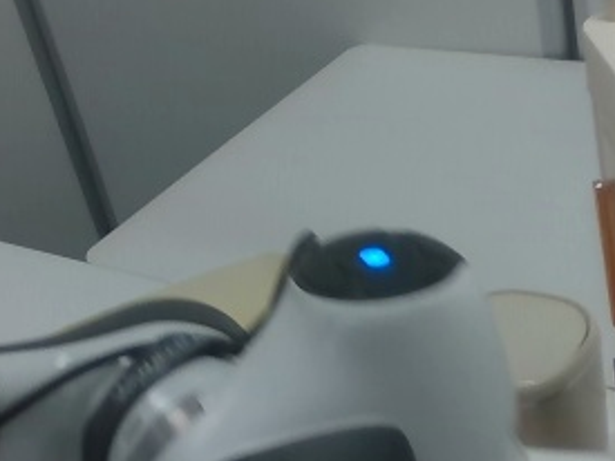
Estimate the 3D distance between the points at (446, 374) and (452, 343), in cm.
1.3
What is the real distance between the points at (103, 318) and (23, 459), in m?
0.073
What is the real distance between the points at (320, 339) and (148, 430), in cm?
8.1
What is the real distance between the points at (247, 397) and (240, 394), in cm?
0.3
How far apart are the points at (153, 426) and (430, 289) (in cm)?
12.5
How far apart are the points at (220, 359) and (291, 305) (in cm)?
5.7
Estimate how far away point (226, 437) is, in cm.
52.2
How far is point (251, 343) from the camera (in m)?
0.544
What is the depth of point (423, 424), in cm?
54.4
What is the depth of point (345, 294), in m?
0.526
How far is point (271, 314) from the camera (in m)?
0.545
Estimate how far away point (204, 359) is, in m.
0.577
